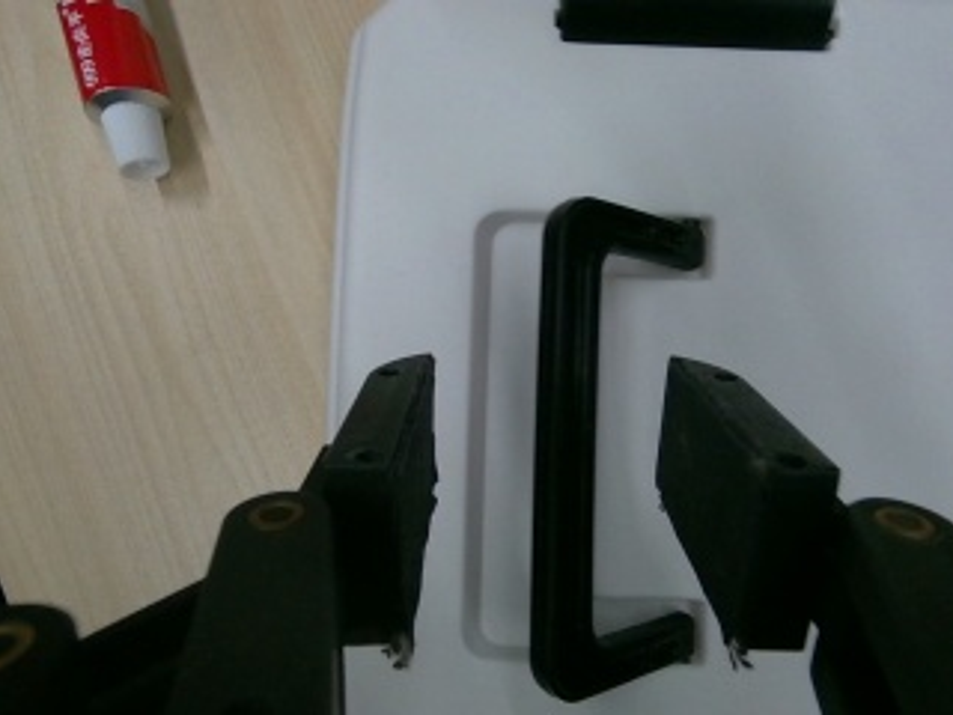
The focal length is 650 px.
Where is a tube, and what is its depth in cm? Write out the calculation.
Position in the image: (108, 58)
Opposite edges: (82, 96), (163, 75)
Size in pixels = √((163 − 82)² + (96 − 75)²) = 84 px
Real size ≈ 2.1 cm
Distance from the camera = focal length × real size / size in pixels = 650 × 2.1 / 84 = 16.2 cm
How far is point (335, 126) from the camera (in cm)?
19.0
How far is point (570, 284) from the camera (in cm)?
14.0
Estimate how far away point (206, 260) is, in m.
0.188
